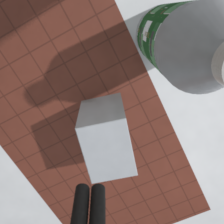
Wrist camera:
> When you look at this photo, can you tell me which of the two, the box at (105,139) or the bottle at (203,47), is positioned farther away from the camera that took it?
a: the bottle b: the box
b
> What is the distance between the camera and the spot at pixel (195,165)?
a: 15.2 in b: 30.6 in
a
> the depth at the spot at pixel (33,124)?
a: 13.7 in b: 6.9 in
a
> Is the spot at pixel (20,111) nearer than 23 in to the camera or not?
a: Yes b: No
a
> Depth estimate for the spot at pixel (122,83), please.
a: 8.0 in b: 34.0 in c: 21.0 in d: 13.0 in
d
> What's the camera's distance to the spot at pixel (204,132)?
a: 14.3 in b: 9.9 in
a
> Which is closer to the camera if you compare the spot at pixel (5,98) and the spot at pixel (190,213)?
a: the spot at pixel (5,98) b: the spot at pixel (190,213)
a
